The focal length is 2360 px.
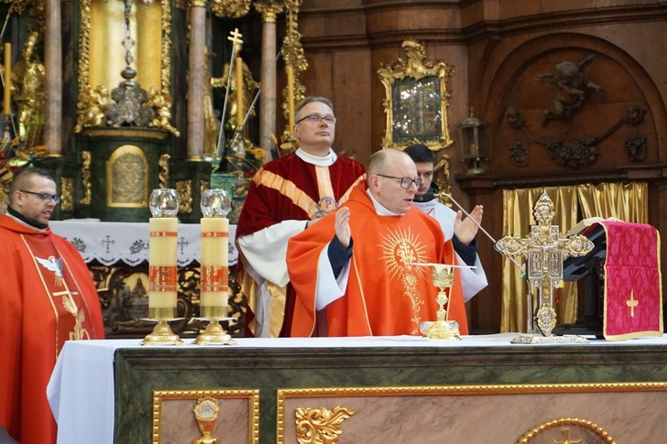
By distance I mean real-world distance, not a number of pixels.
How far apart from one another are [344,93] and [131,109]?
3531 mm

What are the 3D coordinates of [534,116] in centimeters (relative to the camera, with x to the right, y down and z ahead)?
(189, -99, 2226)

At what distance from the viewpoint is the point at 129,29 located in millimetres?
20923

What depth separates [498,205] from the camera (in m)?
22.3

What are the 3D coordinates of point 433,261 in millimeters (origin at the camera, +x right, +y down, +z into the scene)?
(482, 189, 11367)

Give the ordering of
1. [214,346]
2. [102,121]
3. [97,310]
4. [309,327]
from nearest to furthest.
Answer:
[214,346]
[309,327]
[97,310]
[102,121]

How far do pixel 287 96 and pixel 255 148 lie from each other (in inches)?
48.6

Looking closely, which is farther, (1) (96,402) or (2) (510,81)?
(2) (510,81)

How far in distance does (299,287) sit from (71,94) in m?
10.2

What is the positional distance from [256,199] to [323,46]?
10654mm

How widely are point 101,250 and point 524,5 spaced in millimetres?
5247

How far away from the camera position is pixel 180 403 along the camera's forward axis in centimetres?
772

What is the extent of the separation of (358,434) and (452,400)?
1.26ft

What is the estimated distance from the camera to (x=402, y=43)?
23.2 m

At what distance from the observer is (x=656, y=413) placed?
850cm

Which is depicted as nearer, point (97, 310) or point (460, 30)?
point (97, 310)

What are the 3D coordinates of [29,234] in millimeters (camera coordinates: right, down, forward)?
(-1681, 71, 13089)

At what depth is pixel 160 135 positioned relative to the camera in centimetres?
2083

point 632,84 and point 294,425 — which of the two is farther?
point 632,84

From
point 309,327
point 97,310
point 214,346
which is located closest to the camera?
point 214,346

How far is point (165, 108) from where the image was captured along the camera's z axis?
20.8m

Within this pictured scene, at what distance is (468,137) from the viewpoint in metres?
22.4

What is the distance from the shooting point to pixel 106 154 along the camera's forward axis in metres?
20.7
